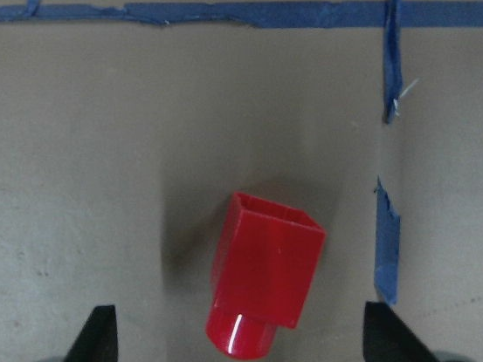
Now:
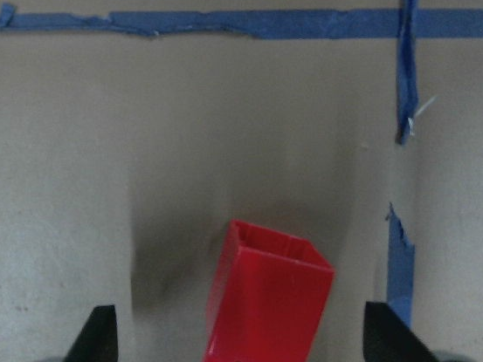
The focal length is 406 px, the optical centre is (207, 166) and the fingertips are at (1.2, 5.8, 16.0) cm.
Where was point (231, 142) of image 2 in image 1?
[234, 121]
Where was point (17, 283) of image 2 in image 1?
[39, 249]
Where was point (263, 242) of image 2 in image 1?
[262, 208]
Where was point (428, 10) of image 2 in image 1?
[411, 2]
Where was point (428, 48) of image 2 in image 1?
[411, 36]
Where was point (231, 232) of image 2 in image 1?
[233, 202]
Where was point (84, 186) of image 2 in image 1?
[100, 160]
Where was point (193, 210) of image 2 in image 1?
[200, 183]
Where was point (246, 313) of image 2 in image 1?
[247, 270]
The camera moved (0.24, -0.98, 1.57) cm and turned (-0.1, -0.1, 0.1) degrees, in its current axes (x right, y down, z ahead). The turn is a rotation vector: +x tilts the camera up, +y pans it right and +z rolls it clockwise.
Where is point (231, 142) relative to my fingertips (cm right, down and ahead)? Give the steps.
In image 1: (234, 121)
Lens distortion: small
With the camera's turn undone = (234, 121) rotated by (0.1, 0.1, -0.1) degrees = (235, 120)
Disparity in y = 120 − 142 = -22 px
Pixels from centre = 120 − 166 = -46 px
Depth = (focal length × move down − pixels from centre × move ahead) ÷ disparity = (406 × (-0.98) − (-46) × 1.57) ÷ (-22) = (-397.88 − (-72.22)) ÷ (-22) = -325.66 ÷ (-22) = 14.8 cm
Right of the camera = (x − centre x) × depth ÷ focal length = (231 − 207) × 14.8 ÷ 406 = 0.9 cm
Down from the camera = (y − centre y) × depth ÷ focal length = (142 − 166) × 14.8 ÷ 406 = -0.9 cm
Offset = (right, down, depth) − fingertips = (0.9, -0.9, 14.8) − (1.2, 5.8, 16.0) = (-0.3, -6.7, -1.2) cm
Between the fingers? no
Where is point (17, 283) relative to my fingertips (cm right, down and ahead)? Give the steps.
In image 1: (39, 249)
Lens distortion: small
With the camera's turn undone = (39, 249) rotated by (0.1, 0.1, -0.1) degrees = (40, 248)
Disparity in y = 248 − 283 = -35 px
Pixels from centre = 248 − 166 = 82 px
Depth = (focal length × move down − pixels from centre × move ahead) ÷ disparity = (406 × (-0.98) − 82 × 1.57) ÷ (-35) = (-397.88 − 128.74) ÷ (-35) = -526.62 ÷ (-35) = 15.0 cm
Right of the camera = (x − centre x) × depth ÷ focal length = (17 − 207) × 15.0 ÷ 406 = -7.0 cm
Down from the camera = (y − centre y) × depth ÷ focal length = (283 − 166) × 15.0 ÷ 406 = 4.3 cm
Offset = (right, down, depth) − fingertips = (-7.0, 4.3, 15.0) − (1.2, 5.8, 16.0) = (-8.2, -1.5, -1.0) cm
Between the fingers? no
